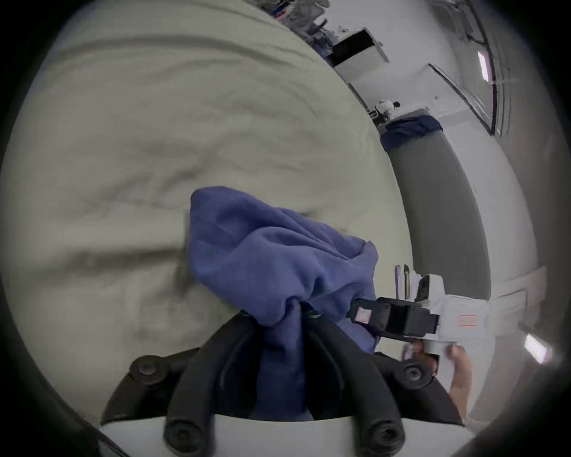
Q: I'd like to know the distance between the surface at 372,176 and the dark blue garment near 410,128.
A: about 947 millimeters
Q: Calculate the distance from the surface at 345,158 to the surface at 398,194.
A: about 749 millimeters
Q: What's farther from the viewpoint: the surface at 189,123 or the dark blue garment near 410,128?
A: the dark blue garment near 410,128
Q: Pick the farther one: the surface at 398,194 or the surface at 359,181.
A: the surface at 398,194
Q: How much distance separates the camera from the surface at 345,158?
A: about 337 millimeters
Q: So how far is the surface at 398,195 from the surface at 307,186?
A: about 893 millimeters
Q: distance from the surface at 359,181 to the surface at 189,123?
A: about 354 millimeters
